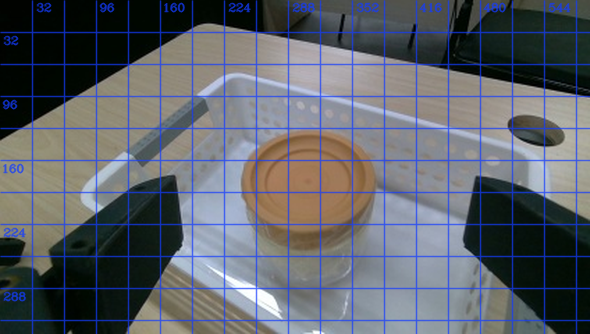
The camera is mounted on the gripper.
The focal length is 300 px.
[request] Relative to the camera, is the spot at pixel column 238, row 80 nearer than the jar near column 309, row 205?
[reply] No.
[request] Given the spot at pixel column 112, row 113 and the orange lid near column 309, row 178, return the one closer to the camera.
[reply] The orange lid near column 309, row 178.
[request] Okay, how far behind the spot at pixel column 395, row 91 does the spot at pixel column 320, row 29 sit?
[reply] 1.698 m.
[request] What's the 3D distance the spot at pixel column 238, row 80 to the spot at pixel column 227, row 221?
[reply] 0.134 m.
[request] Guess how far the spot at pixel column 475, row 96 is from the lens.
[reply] 0.361 m.
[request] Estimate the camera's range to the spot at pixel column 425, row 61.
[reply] 1.697 m.
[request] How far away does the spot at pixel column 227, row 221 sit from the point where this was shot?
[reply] 0.267 m.
